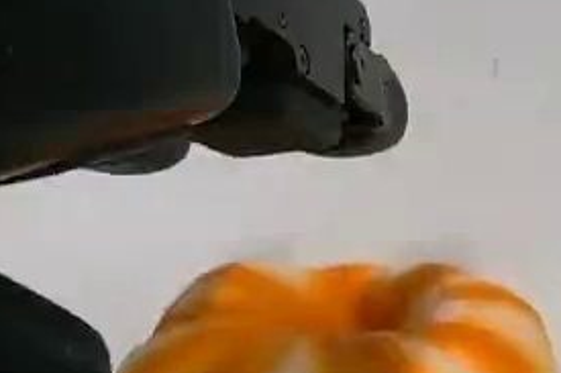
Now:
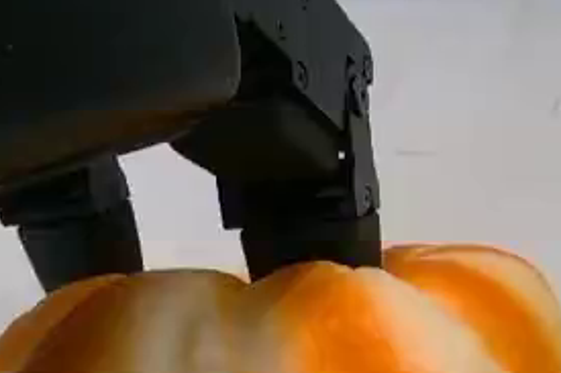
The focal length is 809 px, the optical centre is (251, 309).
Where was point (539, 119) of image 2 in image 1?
[484, 75]
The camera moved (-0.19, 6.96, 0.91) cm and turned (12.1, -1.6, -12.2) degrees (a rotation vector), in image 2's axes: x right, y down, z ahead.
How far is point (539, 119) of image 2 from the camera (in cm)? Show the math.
In image 1: (484, 75)
Lens distortion: small
With the camera's turn undone = (484, 75) rotated by (-12.1, 1.6, 12.2) degrees = (526, 304)
Parallax in y = 304 − 119 = 185 px
Pixels from centre = 304 − 309 = -5 px
Depth = (focal length × move down − pixels from centre × move ahead) / parallax = (809 × 6.96 − (-5) × 0.91) / 185 = (5630.64 − (-4.55)) / 185 = 5635.19 / 185 = 30.5 cm
